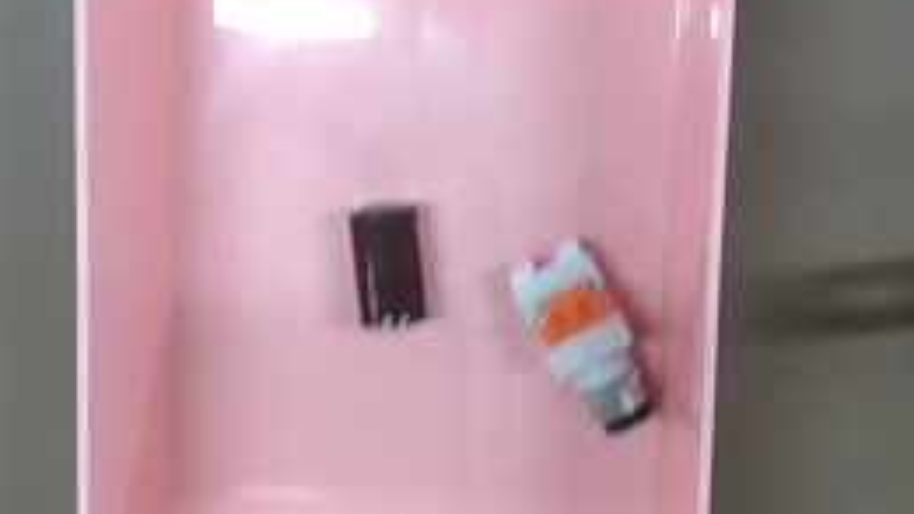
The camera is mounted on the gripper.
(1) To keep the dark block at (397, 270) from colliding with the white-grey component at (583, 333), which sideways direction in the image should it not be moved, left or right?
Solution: Right.
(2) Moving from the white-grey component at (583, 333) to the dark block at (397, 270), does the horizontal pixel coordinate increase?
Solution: No.
